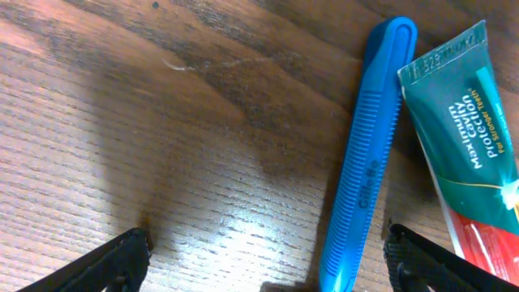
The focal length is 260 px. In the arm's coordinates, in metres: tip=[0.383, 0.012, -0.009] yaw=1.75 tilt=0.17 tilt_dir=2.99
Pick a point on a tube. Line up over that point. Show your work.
Tube: at (448, 80)
Where the gripper would land: (258, 234)
Error right in the picture ≈ 0.051 m
Error up in the picture ≈ 0.057 m
Picture right, in the arm's axes = (cos(yaw), sin(yaw)) = (cos(1.75), sin(1.75)) = (-0.178, 0.984)
Picture up, in the arm's axes = (-sin(yaw), cos(yaw)) = (-0.984, -0.178)
Move = error right × picture right + error up × picture up = 0.051 × (-0.178, 0.984) + 0.057 × (-0.984, -0.178) = (-0.065, 0.040) m
Goal = tip + move = (0.383, 0.012) + (-0.065, 0.040) = (0.318, 0.052) m
Distance to move = √((-0.065)² + 0.040²) = 0.076 m
Lined up to begin with (within 0.02 m)? 0.076 ≥ 0.02, so no
